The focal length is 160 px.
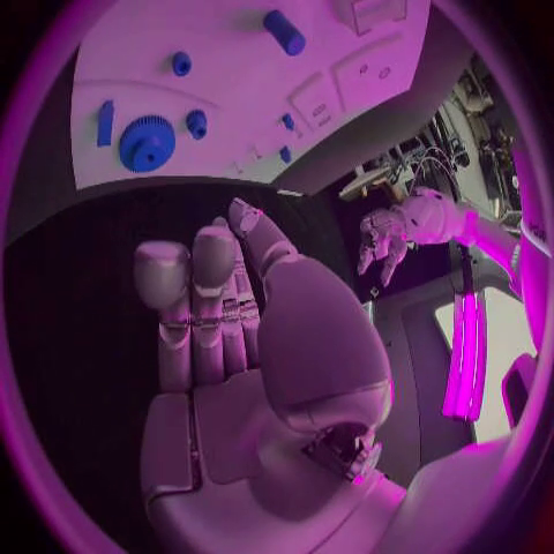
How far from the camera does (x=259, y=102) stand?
142 millimetres

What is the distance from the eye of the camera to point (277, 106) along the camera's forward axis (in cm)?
16.0

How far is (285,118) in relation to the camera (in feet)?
0.60

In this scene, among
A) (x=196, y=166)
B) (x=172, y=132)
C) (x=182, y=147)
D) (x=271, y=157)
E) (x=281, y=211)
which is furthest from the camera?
(x=281, y=211)

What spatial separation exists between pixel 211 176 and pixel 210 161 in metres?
0.04

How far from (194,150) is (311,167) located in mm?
352

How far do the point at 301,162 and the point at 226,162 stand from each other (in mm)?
211

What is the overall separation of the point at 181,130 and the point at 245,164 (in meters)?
0.15

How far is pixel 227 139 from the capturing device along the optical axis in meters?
0.18

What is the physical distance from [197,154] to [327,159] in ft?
1.23

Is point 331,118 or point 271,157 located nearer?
point 331,118

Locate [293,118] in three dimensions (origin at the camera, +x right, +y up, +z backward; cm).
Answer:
(3.2, 19.8, -19.3)

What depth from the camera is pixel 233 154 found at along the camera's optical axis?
216 mm

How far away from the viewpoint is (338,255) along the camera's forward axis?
79.79 inches

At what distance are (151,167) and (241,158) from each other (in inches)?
6.16

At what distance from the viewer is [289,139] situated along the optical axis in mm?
242

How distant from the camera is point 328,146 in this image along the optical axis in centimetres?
31.8

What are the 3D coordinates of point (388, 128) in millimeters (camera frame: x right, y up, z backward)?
(329, 338, -290)

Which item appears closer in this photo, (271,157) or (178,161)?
(178,161)

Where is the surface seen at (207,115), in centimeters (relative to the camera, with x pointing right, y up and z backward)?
(-7.3, 14.3, -12.8)

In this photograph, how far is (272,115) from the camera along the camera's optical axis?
0.17 m

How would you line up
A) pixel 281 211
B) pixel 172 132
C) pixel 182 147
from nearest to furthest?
pixel 172 132 < pixel 182 147 < pixel 281 211

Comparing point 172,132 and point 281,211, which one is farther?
point 281,211
